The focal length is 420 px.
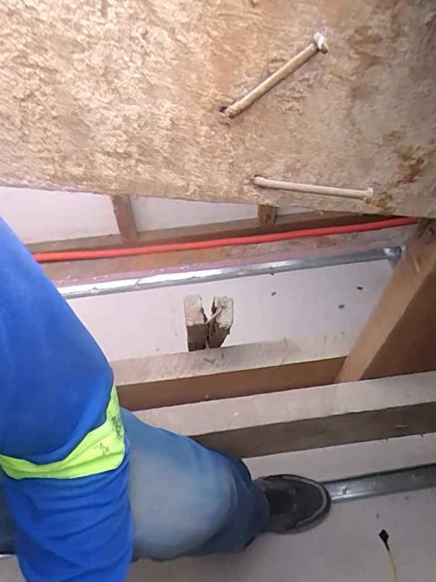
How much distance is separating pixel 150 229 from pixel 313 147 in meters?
1.111

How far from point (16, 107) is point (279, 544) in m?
0.912

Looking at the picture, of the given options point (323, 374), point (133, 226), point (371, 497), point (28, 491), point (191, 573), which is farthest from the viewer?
point (133, 226)

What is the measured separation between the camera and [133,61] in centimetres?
21.8

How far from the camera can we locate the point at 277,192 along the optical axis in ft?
0.942

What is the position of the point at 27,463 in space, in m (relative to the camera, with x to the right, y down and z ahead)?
(-0.139, 0.126, 0.299)

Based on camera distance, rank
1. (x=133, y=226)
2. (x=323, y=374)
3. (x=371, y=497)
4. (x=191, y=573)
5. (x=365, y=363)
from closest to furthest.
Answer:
(x=365, y=363)
(x=323, y=374)
(x=191, y=573)
(x=371, y=497)
(x=133, y=226)

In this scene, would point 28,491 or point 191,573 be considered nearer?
point 28,491

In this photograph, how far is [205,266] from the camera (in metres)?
1.344

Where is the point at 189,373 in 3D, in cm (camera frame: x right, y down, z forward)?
(-4.0, 11.6, 58.2)

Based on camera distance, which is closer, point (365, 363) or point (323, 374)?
point (365, 363)

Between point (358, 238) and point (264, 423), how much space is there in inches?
40.02

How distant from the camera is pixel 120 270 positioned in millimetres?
1324

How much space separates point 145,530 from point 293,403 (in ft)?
0.788

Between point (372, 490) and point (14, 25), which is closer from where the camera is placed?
point (14, 25)

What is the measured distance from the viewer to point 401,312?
44.4 centimetres

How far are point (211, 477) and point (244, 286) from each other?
0.936 metres

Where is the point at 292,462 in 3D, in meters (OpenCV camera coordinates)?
(0.167, 0.384, 0.920)

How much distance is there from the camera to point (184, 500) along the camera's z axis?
15.07 inches

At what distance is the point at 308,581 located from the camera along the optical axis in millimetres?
806

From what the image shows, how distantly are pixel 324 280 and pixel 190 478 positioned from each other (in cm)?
100.4

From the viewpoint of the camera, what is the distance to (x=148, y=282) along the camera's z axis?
1.337 metres

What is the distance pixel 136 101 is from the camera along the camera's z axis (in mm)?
232
